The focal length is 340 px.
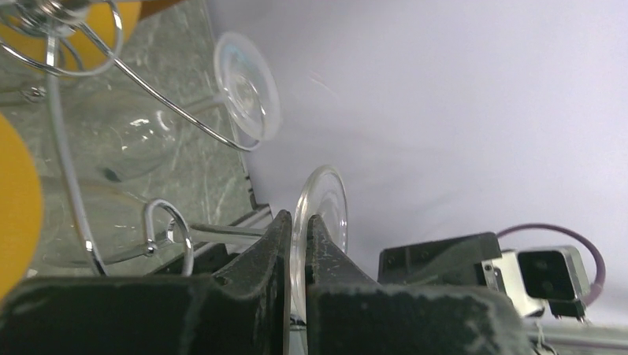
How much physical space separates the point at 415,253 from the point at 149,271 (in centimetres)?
41.3

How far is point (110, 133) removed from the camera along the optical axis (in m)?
0.469

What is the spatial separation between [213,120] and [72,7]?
576 millimetres

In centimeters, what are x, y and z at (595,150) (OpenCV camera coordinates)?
(46.0, -4.4, 54.4)

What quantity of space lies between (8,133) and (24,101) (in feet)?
1.296

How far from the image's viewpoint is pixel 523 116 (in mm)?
571

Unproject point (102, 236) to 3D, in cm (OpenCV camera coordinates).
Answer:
(-28.5, 7.9, 45.5)

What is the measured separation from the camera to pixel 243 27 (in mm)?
733

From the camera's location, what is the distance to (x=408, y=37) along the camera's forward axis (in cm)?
61.3

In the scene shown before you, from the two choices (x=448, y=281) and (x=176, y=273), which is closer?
(x=448, y=281)

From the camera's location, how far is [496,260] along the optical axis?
0.301 meters

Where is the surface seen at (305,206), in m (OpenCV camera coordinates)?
(-0.003, 0.012, 0.136)

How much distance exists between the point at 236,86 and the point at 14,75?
353 millimetres

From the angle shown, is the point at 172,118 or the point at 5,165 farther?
the point at 172,118

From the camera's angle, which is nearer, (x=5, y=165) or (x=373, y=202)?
(x=5, y=165)

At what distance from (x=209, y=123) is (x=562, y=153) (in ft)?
2.099

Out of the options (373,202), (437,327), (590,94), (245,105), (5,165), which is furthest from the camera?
(373,202)

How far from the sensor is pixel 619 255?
564 mm

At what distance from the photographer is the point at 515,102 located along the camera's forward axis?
22.50 inches

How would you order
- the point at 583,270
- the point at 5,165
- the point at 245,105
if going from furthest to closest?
1. the point at 583,270
2. the point at 245,105
3. the point at 5,165

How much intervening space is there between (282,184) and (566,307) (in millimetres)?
594

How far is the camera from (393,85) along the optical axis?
642mm

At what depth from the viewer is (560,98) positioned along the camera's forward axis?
0.546 metres
